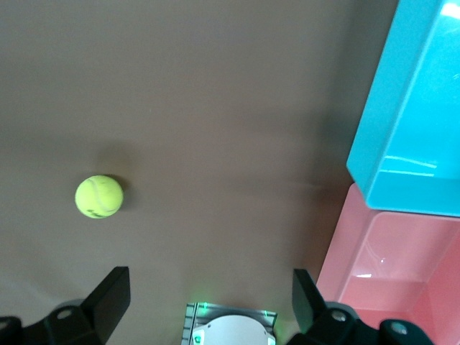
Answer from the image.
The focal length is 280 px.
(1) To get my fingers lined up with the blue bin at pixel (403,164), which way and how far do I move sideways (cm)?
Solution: Right: 28.6 centimetres
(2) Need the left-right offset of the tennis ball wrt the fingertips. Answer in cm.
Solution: Left: 17.6 centimetres
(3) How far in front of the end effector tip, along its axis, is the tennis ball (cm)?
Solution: Approx. 23.7 centimetres
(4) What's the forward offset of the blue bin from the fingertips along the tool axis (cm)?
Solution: Approx. 27.8 centimetres
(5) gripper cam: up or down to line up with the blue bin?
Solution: Up
